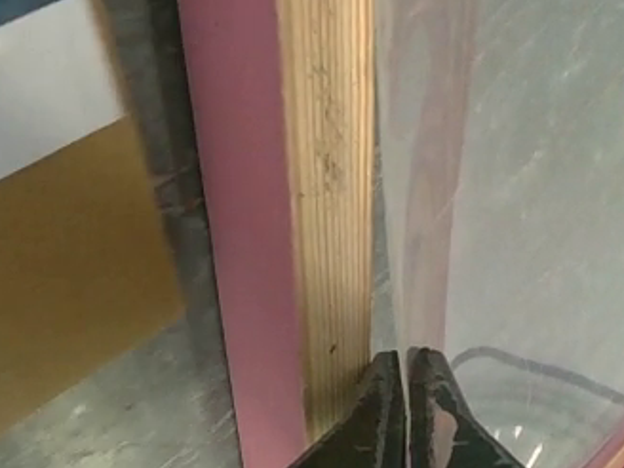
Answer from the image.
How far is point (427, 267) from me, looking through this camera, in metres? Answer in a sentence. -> Point (427, 267) has a depth from the camera of 0.179 m.
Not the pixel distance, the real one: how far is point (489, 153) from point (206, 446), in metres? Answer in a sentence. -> Measured point to point, point (489, 153) and point (206, 446) are 0.085 m apart.
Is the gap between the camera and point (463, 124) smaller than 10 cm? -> No
